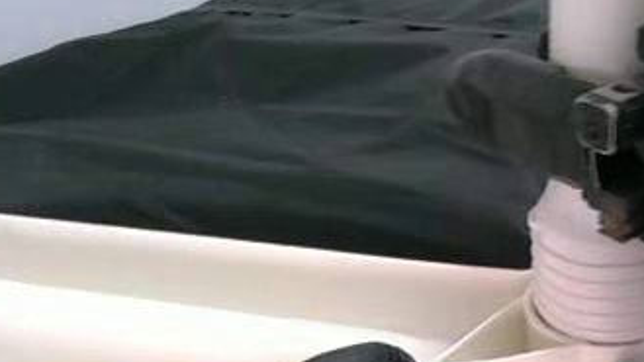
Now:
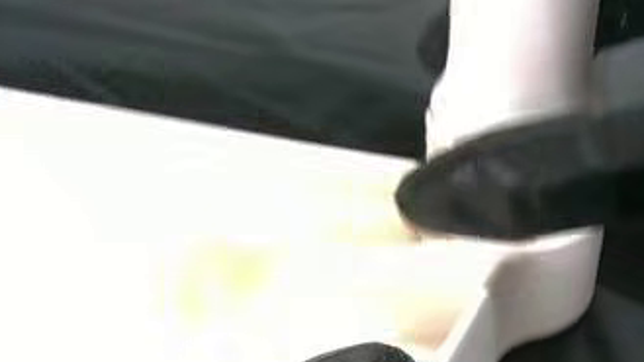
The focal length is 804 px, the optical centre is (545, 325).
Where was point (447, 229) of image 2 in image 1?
moved
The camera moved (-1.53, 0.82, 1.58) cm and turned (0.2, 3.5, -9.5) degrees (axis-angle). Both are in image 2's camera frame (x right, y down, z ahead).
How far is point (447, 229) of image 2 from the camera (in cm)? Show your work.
Same point in image 1: it moved, so can't triangulate
Depth by eye ≈ 18.9 cm
